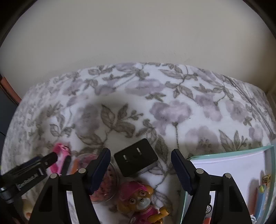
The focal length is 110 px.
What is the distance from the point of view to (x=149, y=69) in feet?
0.763

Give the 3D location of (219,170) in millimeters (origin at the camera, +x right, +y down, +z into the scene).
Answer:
(117, 72, 111)

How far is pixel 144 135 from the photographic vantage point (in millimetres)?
155

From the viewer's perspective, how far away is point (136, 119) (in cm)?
17.0

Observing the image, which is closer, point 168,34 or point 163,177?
point 163,177

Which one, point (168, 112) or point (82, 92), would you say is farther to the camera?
point (82, 92)

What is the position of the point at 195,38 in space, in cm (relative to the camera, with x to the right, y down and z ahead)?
(13.7, -20.3, 17.3)

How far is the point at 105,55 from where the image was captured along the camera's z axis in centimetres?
25.5

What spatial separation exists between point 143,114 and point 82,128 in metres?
0.114

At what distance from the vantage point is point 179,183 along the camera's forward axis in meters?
0.117

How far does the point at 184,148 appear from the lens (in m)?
0.139

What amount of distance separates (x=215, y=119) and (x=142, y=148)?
0.473 feet

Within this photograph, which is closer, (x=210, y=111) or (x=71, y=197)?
(x=71, y=197)

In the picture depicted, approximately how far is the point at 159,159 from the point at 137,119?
0.072m

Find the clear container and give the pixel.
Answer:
[105,186]

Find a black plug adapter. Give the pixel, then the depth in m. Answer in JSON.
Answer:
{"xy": [136, 159], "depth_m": 0.095}

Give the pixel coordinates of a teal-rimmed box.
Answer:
[231, 154]

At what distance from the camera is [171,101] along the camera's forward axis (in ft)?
0.590

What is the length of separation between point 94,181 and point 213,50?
342 mm

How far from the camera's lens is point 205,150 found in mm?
133

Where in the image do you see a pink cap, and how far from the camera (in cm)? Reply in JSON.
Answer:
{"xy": [128, 189], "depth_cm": 9.3}
